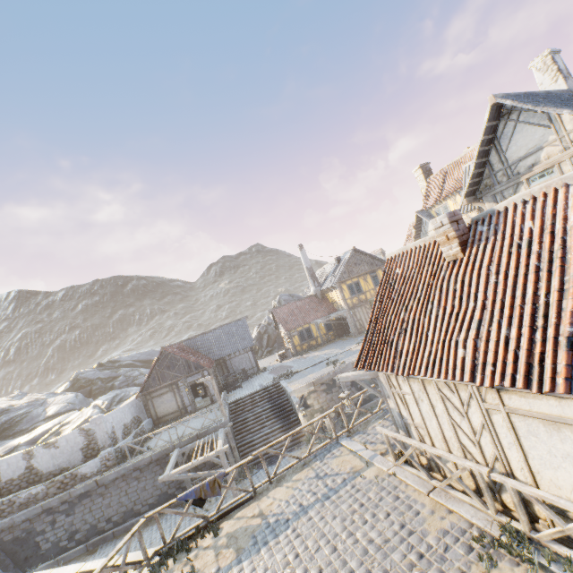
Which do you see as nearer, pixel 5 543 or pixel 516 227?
pixel 516 227

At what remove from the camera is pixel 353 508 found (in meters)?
7.55

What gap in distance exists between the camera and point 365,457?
9.38 metres

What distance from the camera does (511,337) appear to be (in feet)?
17.2

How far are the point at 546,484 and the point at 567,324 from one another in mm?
2882

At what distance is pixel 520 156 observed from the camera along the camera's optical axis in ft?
35.3

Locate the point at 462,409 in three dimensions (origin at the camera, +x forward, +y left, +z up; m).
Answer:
(6.04, -3.71, -2.59)

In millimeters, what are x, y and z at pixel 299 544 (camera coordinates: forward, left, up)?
(7043, -319, -6350)

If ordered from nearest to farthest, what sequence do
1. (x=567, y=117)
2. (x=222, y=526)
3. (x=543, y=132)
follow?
(x=222, y=526) → (x=567, y=117) → (x=543, y=132)

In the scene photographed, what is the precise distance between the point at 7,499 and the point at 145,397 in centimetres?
884

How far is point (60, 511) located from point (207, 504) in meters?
8.51

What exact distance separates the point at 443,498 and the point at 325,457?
443 cm

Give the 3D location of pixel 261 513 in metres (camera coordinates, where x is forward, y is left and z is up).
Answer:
(8.66, 0.74, -6.86)

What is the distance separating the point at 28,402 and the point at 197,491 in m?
31.5

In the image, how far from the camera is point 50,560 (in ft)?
51.3

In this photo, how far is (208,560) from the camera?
25.0 ft

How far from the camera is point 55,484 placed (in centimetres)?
1675

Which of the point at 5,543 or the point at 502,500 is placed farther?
the point at 5,543

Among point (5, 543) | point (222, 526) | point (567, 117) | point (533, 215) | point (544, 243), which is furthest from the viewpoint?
point (5, 543)

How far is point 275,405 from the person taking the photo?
2183 cm

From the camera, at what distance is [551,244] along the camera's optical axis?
537 cm

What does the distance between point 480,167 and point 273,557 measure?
14.9 m

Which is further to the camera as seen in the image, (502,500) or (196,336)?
(196,336)
